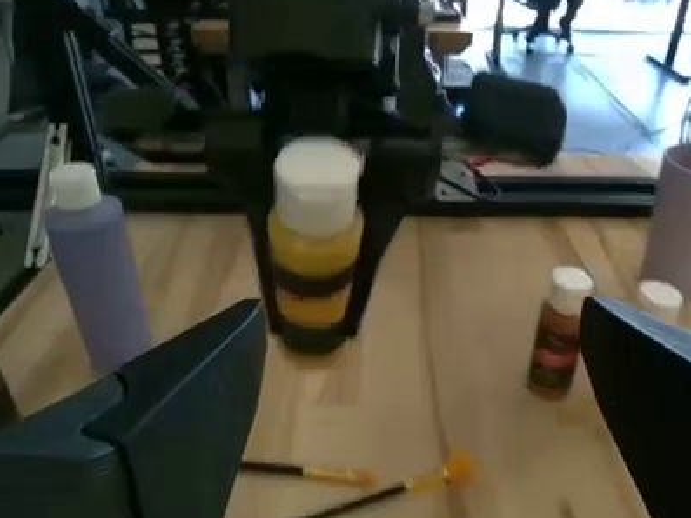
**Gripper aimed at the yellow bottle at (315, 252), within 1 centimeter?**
No.

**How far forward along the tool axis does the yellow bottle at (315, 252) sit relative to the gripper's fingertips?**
About 7.3 centimeters.

